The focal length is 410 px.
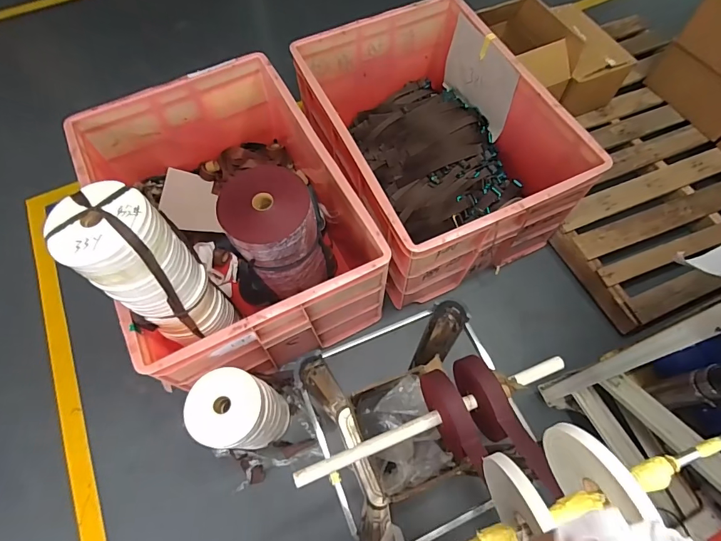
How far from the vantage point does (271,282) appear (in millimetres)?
921

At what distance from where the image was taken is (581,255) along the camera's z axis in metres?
1.34

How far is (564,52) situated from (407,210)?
74.6 cm

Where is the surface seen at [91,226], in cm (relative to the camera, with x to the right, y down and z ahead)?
(-45.6, -7.4, 68.9)

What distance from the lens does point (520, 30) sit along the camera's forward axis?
4.928 feet

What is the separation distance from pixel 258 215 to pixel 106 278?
0.954ft

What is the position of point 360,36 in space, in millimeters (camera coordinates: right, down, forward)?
(-1, -795, 1380)

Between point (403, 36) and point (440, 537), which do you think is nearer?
point (440, 537)

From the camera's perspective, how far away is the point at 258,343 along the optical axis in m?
1.03

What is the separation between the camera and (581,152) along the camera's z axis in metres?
1.14

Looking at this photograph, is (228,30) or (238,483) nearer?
(238,483)

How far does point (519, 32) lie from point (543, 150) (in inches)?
21.74

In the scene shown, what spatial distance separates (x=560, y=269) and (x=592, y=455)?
1098mm

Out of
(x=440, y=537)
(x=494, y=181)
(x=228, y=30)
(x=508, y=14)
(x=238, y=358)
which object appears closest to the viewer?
(x=440, y=537)

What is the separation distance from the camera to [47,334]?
52.92 inches

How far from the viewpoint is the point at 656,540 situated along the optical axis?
0.23 m

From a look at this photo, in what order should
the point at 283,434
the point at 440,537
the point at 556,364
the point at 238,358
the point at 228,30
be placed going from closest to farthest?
the point at 440,537 → the point at 556,364 → the point at 238,358 → the point at 283,434 → the point at 228,30

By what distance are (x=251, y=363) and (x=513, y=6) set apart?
1543 mm

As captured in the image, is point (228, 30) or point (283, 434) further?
point (228, 30)

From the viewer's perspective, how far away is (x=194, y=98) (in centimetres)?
130.4

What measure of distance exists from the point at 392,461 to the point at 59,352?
115.1 centimetres

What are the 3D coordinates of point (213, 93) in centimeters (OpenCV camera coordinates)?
(-47.8, -57.4, 131.6)

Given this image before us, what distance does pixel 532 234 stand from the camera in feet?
4.25
